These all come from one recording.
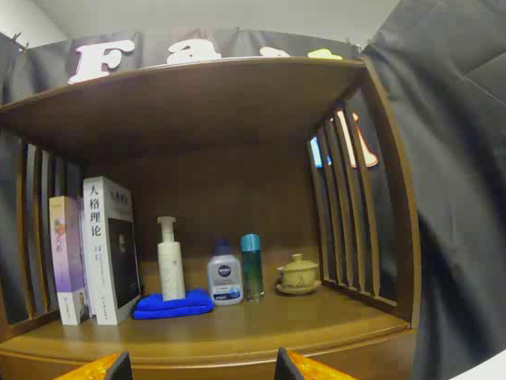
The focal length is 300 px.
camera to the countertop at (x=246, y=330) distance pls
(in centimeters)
roughly 34.6 cm
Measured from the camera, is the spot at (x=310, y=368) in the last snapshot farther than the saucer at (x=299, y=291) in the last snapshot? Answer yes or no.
no
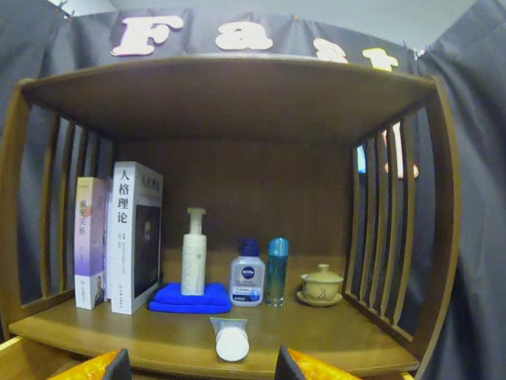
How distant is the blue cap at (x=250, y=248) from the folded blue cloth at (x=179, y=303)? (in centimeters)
roughly 15.9 cm
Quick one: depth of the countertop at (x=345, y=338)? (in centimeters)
roughly 34.8 cm
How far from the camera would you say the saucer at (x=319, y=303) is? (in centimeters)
roughly 49.2 cm
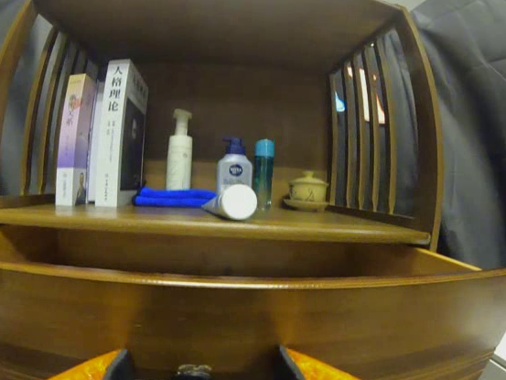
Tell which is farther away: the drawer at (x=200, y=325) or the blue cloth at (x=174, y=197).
the blue cloth
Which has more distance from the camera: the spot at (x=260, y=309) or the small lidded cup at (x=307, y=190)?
the small lidded cup at (x=307, y=190)
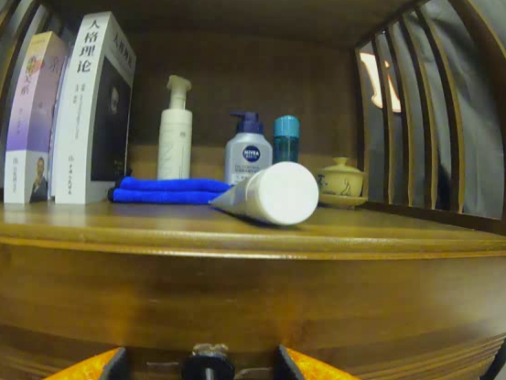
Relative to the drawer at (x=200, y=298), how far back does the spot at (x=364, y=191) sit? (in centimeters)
roughly 36.8 cm
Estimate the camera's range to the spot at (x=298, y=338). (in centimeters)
roughly 13.5 cm
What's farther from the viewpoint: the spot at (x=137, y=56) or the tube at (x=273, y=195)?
the spot at (x=137, y=56)
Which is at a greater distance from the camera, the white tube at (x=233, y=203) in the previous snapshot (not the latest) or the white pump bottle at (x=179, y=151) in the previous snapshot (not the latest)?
the white pump bottle
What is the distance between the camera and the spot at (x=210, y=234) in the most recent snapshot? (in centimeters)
roughly 13.5 cm
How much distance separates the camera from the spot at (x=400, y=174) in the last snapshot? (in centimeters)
roughly 40.9 cm
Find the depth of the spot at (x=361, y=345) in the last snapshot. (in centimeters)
roughly 14.2 cm
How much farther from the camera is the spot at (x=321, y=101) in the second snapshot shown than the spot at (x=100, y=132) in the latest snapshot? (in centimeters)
12.6 cm
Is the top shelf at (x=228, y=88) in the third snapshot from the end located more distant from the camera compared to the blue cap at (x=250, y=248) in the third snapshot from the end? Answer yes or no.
no
